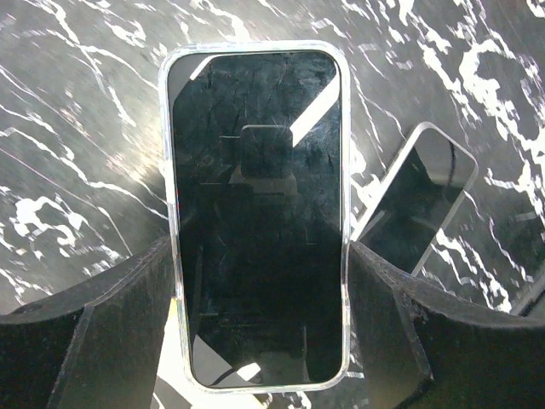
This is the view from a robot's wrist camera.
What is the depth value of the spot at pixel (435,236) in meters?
0.30
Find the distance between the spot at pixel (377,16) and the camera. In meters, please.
0.26
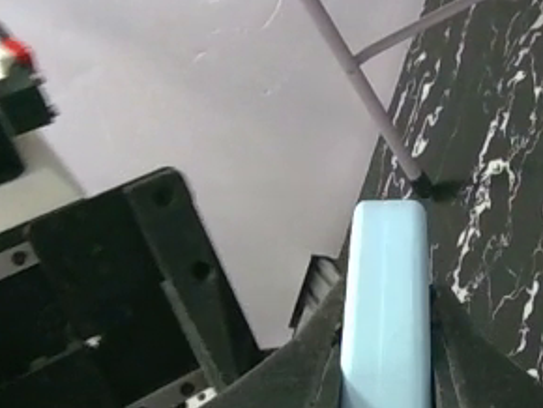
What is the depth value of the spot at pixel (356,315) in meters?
0.10
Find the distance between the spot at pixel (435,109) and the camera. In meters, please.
0.71
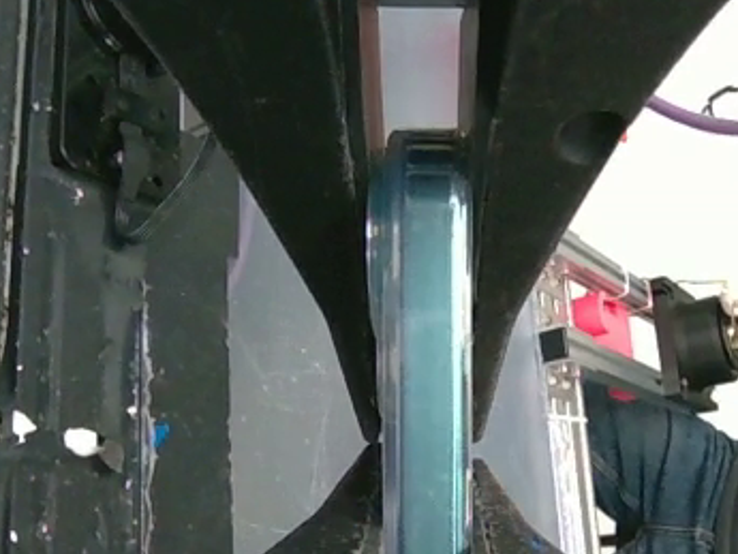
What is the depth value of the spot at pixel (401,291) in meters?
0.10
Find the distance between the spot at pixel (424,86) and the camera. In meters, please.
0.72
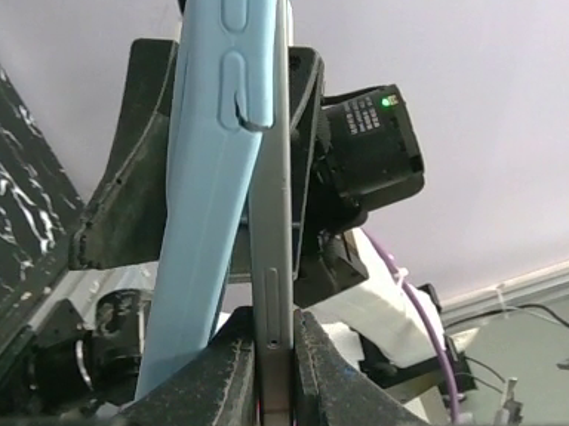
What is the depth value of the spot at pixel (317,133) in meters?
0.32
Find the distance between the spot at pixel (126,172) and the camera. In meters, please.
0.22
